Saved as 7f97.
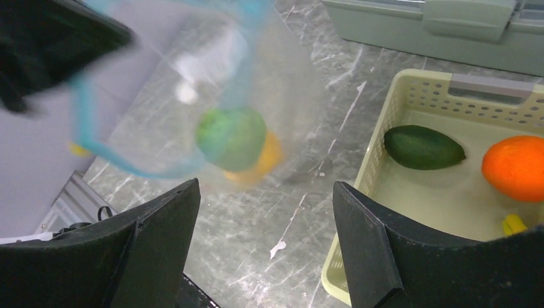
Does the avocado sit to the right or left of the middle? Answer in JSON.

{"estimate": "right"}

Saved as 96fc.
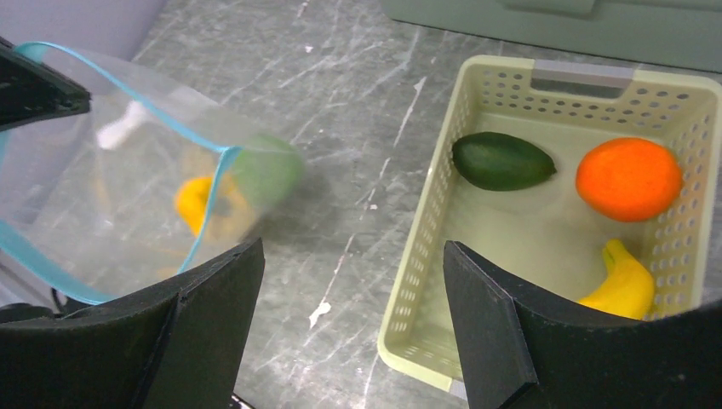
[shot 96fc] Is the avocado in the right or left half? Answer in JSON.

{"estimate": "right"}

